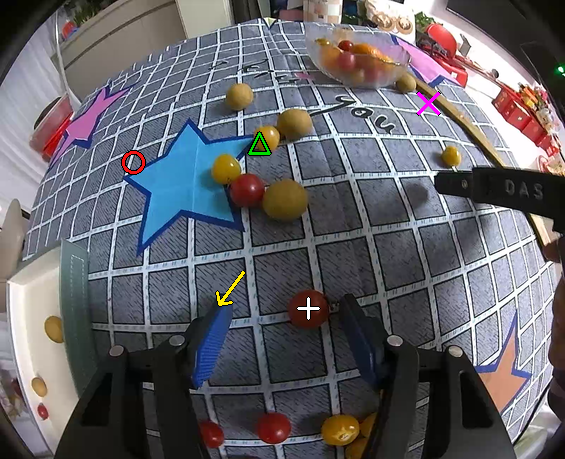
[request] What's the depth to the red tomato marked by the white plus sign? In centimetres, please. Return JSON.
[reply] {"value_cm": 10.7}
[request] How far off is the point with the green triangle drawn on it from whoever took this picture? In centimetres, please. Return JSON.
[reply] {"value_cm": 15.1}
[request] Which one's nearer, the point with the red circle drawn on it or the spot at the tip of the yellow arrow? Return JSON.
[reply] {"value": "spot at the tip of the yellow arrow"}
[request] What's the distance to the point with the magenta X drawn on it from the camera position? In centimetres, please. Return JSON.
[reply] {"value_cm": 18.7}
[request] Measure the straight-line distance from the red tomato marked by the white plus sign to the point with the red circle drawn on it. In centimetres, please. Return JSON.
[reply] {"value_cm": 20.6}
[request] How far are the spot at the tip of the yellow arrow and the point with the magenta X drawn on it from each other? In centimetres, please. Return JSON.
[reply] {"value_cm": 30.4}
